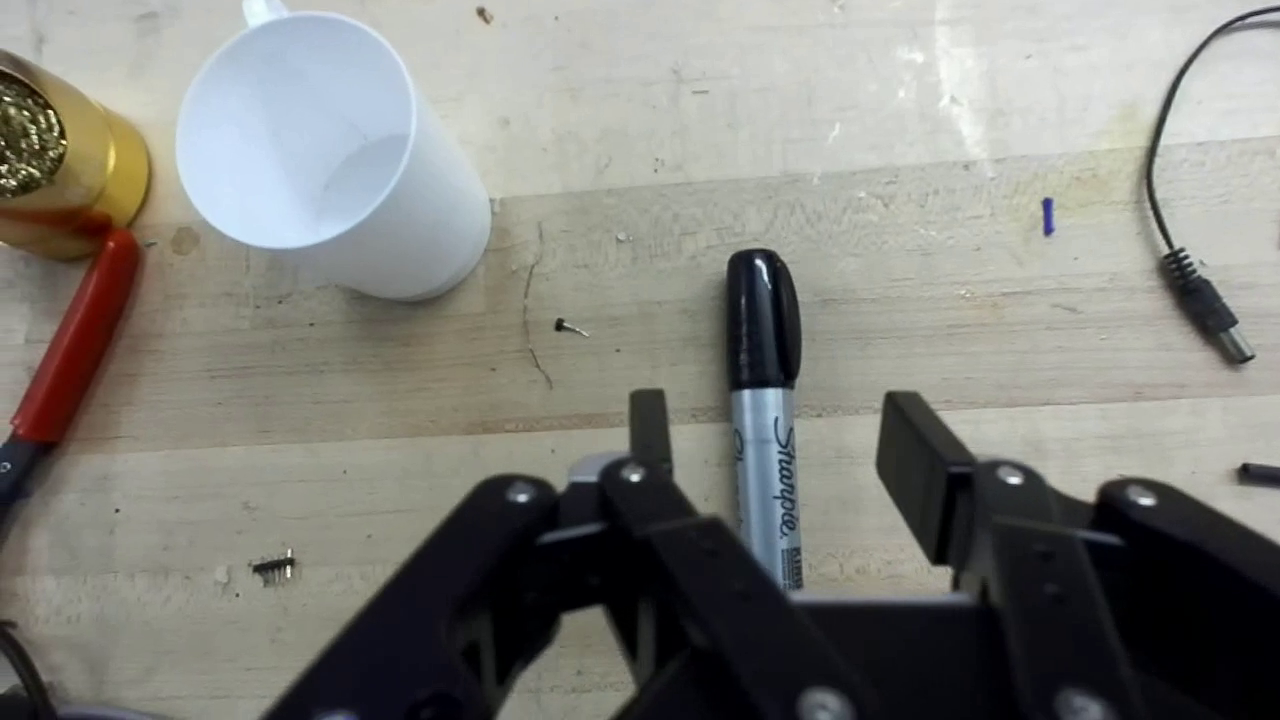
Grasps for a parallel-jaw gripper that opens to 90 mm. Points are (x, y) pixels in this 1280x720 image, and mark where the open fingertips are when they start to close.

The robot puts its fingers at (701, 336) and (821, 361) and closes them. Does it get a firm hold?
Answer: Yes

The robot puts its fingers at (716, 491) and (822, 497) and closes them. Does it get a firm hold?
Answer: Yes

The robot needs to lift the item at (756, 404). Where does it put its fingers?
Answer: [[699, 415], [825, 414]]

